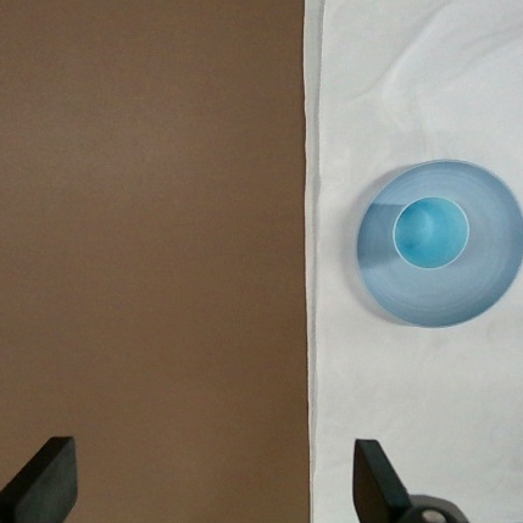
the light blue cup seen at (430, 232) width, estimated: 9 cm.
